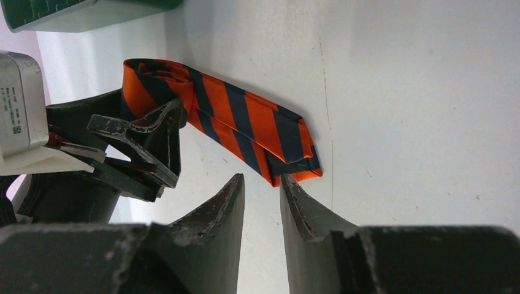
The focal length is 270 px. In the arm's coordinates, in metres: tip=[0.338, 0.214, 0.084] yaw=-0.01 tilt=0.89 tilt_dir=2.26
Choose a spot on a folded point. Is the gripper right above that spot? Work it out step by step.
Folded point: at (294, 162)
Going straight down, the gripper lands at: (323, 150)
Error right in the image ≈ -0.021 m
Error up in the image ≈ -0.012 m
Image right, in the arm's axes = (cos(yaw), sin(yaw)) = (cos(-0.01), sin(-0.01)) = (1.000, -0.010)
Image up, in the arm's axes = (-sin(yaw), cos(yaw)) = (0.010, 1.000)
Move = error right · image right + error up · image up = -0.021 · (1.000, -0.010) + (-0.012) · (0.010, 1.000) = (-0.021, -0.012) m
Goal = tip + move = (0.338, 0.214) + (-0.021, -0.012) = (0.317, 0.202) m
Length of the move = √((-0.021)² + (-0.012)²) = 0.024 m
Lined up (within 0.02 m)? 0.024 ≥ 0.02, so no
